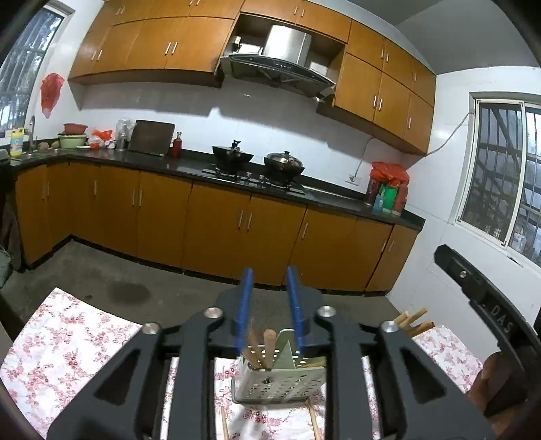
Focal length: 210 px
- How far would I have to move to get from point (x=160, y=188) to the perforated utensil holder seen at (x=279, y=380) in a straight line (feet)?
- 4.3 feet
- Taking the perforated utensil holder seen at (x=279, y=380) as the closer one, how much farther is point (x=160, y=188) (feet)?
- 3.3 feet
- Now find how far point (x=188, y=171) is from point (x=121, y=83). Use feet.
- 4.7 feet
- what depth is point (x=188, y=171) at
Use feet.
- 4.1 feet
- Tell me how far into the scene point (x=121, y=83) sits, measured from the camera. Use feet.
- 4.4 feet
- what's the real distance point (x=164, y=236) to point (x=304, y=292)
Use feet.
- 4.8 feet
